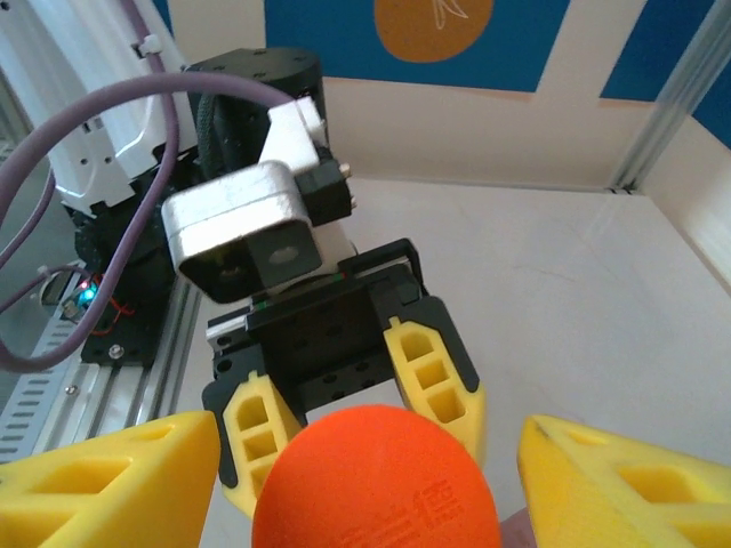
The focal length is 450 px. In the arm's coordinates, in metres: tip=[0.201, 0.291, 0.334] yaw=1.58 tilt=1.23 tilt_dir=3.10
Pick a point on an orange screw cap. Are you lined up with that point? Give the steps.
Orange screw cap: pixel (377, 480)
Going straight down, the gripper lands at: (369, 434)
Gap right in the picture ~ 0.001 m
Gap up in the picture ~ -0.010 m
Picture right, in the arm's axes = (cos(yaw), sin(yaw)) = (cos(1.58), sin(1.58)) = (-0.009, 1.000)
Picture up, in the arm's axes = (-sin(yaw), cos(yaw)) = (-1.000, -0.009)
Move = gap right * picture right + gap up * picture up = 0.001 * (-0.009, 1.000) + (-0.010) * (-1.000, -0.009) = (0.010, 0.001) m
Target = tip + move = (0.201, 0.291) + (0.010, 0.001) = (0.211, 0.292) m
Distance to move = sqrt(0.010**2 + 0.001**2) = 0.010 m
Lined up (within 0.02 m)? 0.010 < 0.02, so yes
